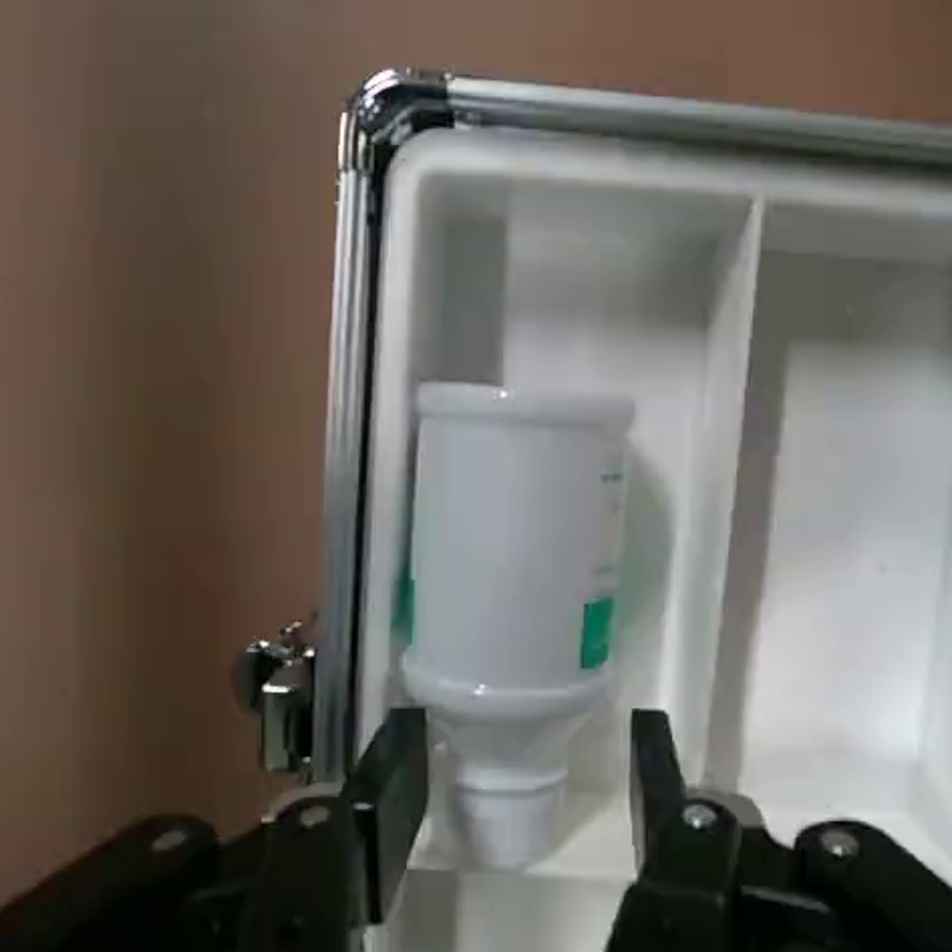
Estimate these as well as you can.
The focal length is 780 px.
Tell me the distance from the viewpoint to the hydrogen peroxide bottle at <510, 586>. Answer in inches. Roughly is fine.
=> 6 inches
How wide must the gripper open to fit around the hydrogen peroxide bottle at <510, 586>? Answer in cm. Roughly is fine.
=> 4 centimetres
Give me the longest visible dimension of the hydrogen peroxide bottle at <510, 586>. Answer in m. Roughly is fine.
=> 0.10 metres
